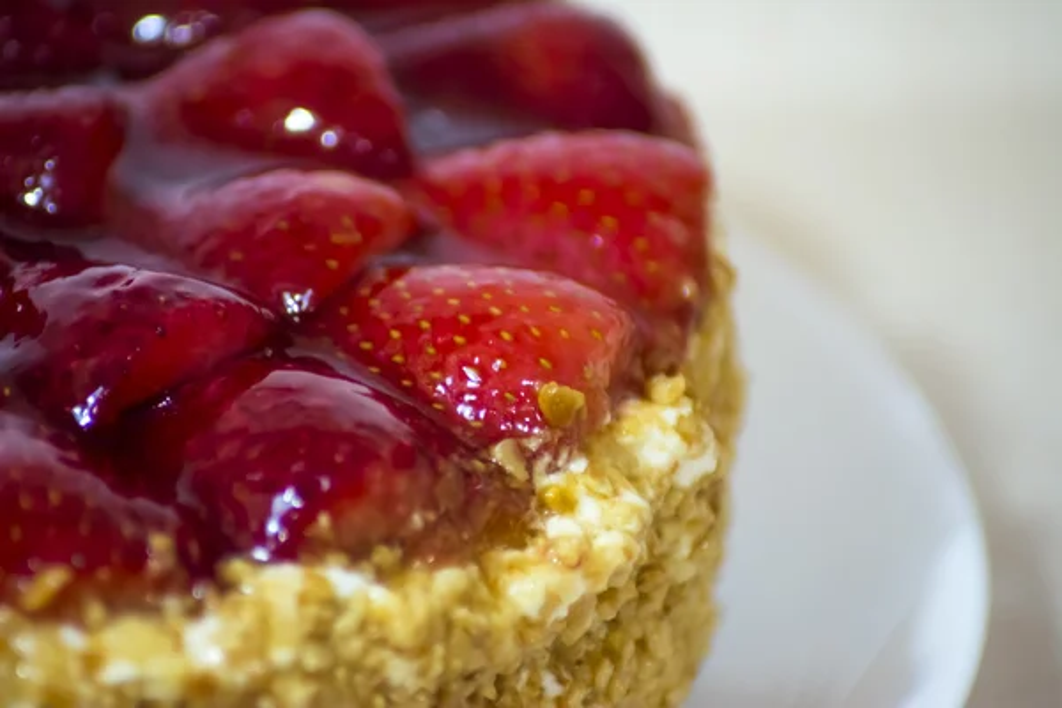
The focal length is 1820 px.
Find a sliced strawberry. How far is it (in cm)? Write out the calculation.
Pixel: (315, 466)
Opposite edges: (131, 423), (524, 508)
Apparent size = √((524 - 131)² + (508 - 423)²) = 402 px
True size ≈ 3.2 cm
Distance from the camera = focal length × true size / apparent size = 1820 × 3.2 / 402 = 14.5 cm
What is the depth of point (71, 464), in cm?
14.0
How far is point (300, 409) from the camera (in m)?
0.14
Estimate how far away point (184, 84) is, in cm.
19.0
